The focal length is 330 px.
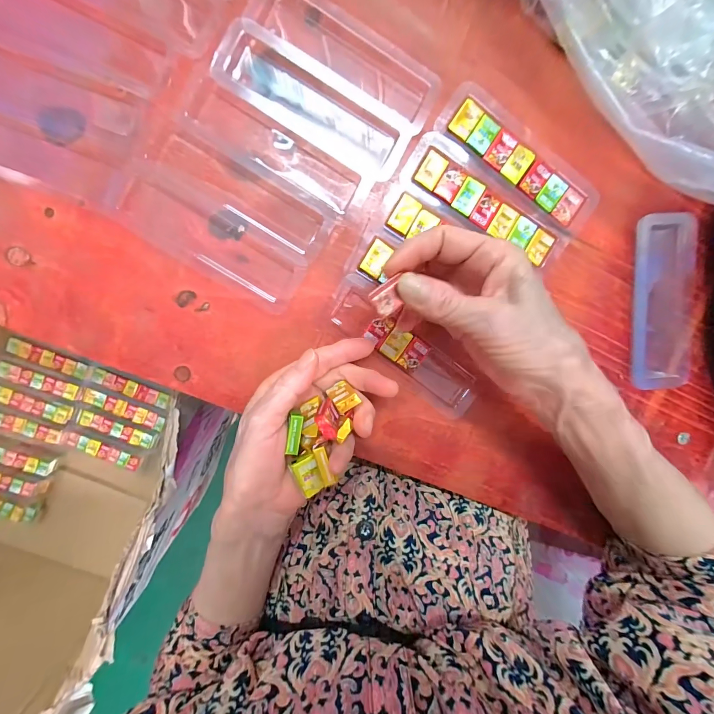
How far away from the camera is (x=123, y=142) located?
9.11 inches

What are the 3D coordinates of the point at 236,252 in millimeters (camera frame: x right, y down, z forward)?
(-89, -77, 247)

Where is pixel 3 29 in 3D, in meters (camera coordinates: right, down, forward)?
(-0.230, -0.213, 0.217)

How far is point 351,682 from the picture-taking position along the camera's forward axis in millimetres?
196

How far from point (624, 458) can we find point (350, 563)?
200 millimetres

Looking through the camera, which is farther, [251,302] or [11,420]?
[11,420]

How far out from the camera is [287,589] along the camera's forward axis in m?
0.277

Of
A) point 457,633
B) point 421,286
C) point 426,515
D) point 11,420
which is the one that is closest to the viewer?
point 421,286

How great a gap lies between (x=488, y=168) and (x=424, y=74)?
0.080 m

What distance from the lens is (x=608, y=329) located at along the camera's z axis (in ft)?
0.918

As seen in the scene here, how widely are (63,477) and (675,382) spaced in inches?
35.28

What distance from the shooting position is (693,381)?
294 millimetres

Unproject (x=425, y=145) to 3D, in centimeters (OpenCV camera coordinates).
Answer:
(5.0, -15.4, 24.3)

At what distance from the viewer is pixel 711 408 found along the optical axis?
0.982 ft

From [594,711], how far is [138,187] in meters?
0.441

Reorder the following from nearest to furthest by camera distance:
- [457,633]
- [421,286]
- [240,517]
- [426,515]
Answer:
[421,286] < [240,517] < [457,633] < [426,515]

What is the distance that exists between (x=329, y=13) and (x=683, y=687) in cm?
46.0

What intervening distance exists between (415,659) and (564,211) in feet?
1.081

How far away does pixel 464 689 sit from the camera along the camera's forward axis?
0.185 meters

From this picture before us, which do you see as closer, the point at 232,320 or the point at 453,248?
the point at 453,248

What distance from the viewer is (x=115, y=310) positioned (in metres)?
0.240

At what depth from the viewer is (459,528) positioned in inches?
11.38

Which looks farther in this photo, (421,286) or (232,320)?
(232,320)
